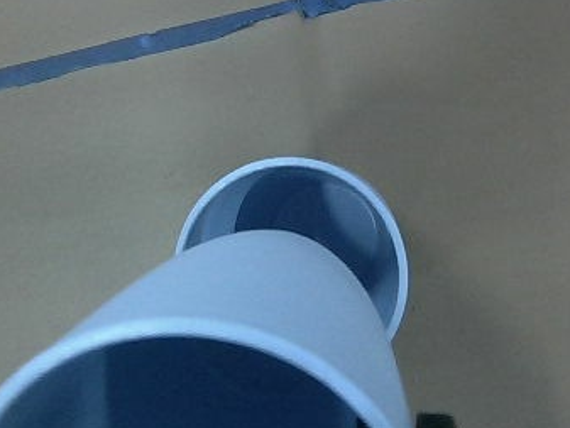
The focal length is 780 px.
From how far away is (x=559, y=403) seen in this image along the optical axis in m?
0.35

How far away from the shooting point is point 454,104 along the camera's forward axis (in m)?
0.35

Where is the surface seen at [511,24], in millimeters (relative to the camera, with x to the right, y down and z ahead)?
(101, -85, 339)

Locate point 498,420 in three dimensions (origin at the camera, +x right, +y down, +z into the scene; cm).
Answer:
(9.8, 9.5, 35.8)

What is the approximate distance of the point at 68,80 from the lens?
37.3 centimetres

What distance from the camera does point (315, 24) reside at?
13.87 inches

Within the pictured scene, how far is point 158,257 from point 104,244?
27mm

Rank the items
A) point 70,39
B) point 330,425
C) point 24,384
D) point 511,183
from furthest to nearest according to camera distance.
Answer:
point 70,39, point 511,183, point 330,425, point 24,384

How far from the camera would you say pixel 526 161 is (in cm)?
34.4

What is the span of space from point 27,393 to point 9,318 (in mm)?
234

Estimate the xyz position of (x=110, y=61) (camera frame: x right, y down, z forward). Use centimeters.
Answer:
(-8.1, -7.1, 36.9)

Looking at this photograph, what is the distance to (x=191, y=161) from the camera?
36.8 centimetres

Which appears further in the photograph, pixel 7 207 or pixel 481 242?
pixel 7 207

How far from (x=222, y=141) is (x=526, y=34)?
0.15m

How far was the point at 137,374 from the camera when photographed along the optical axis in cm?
21.6

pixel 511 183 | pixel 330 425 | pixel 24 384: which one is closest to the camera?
pixel 24 384

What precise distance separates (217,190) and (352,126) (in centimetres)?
7.8

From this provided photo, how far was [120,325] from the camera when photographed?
14.6cm

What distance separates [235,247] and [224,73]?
0.16m

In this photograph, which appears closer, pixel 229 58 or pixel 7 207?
pixel 229 58

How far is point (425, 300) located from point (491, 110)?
92 mm

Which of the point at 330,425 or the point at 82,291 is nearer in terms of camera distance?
the point at 330,425

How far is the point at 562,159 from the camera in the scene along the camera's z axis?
342mm
